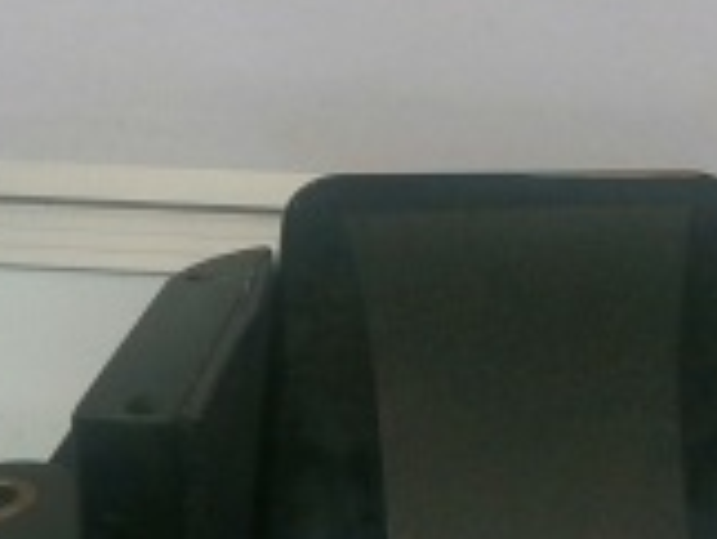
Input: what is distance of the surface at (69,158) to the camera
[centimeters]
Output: 16.1
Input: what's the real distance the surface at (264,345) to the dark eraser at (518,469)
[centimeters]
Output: 2.6
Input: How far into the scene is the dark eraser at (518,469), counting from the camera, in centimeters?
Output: 7.9
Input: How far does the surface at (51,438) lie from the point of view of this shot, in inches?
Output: 4.9
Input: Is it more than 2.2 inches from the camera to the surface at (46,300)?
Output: Yes
